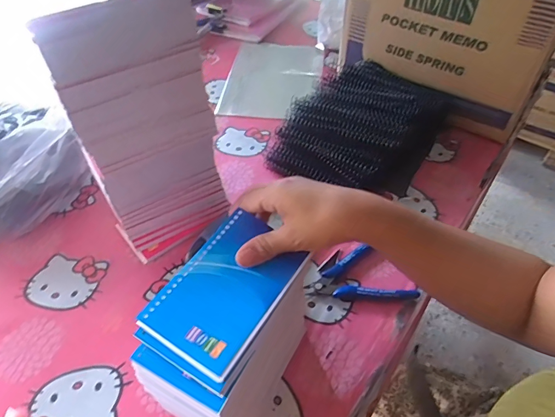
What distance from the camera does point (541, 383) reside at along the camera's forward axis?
0.26 metres

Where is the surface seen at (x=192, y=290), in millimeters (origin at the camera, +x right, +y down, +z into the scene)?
(-69, 66, 330)

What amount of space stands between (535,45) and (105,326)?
62.5cm

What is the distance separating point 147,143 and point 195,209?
0.12 meters

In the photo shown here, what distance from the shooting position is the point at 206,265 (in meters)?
0.35

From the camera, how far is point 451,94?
63.3 cm

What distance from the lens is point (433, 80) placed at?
642mm

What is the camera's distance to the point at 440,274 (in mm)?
347

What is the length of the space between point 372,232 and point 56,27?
290 mm

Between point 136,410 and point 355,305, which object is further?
point 355,305

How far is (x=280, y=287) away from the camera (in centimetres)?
33.6

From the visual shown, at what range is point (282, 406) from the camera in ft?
1.25

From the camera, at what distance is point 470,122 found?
643 millimetres

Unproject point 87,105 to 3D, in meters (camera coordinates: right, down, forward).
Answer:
(-0.168, -0.092, 0.364)

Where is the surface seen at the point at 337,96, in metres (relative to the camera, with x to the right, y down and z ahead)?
(0.091, -0.170, 0.622)

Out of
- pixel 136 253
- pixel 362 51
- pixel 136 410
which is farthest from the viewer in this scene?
pixel 362 51

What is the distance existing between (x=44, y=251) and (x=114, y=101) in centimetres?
23.9

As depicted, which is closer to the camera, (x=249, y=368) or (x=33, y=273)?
(x=249, y=368)

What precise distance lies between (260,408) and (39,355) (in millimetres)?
232

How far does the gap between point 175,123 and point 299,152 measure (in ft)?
0.67

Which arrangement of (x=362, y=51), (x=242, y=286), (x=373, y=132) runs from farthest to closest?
1. (x=362, y=51)
2. (x=373, y=132)
3. (x=242, y=286)

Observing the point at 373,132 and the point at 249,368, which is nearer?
the point at 249,368

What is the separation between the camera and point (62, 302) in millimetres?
460
